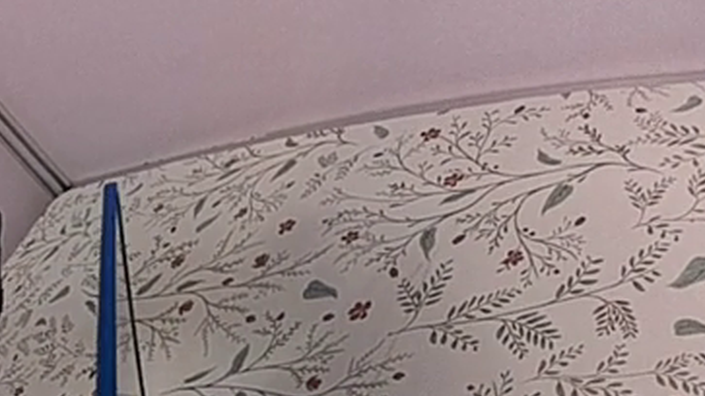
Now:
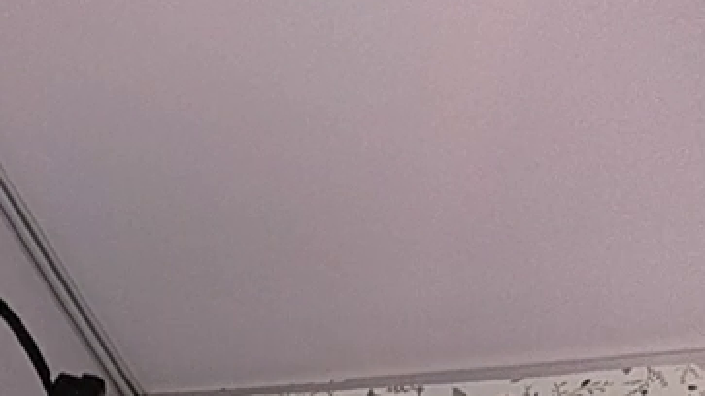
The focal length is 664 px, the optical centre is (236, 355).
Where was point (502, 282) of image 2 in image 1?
[417, 6]
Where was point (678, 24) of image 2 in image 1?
out of view
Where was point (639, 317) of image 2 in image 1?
[577, 38]
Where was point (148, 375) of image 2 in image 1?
[72, 163]
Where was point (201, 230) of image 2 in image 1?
out of view
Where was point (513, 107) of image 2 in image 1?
out of view
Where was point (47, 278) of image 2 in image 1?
out of view
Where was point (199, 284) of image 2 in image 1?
[101, 54]
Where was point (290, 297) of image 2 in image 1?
[195, 52]
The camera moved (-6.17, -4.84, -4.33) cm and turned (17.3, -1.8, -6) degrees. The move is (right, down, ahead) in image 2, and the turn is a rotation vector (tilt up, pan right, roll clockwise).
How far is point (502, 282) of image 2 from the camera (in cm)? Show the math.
Same point in image 1: (417, 6)
Lens distortion: too large to triangulate
Estimated depth ≈ 59.8 cm
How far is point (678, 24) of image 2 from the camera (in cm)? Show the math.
Same point in image 1: out of view, so can't triangulate
Estimated depth ≈ 37.1 cm
